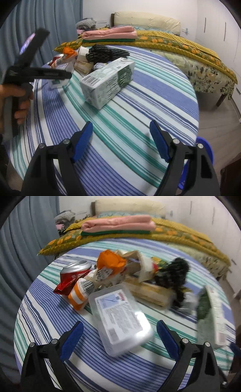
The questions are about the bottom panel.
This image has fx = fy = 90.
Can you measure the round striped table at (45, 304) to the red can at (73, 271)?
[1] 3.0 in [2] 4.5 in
2
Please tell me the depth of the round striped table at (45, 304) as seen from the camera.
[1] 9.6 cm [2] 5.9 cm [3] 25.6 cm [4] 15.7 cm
4
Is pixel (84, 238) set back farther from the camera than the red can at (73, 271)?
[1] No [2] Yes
2
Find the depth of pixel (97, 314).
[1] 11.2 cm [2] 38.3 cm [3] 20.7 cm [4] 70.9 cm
1
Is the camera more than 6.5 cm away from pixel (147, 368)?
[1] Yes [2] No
1
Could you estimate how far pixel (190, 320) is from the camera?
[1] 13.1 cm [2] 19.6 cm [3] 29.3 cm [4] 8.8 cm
1
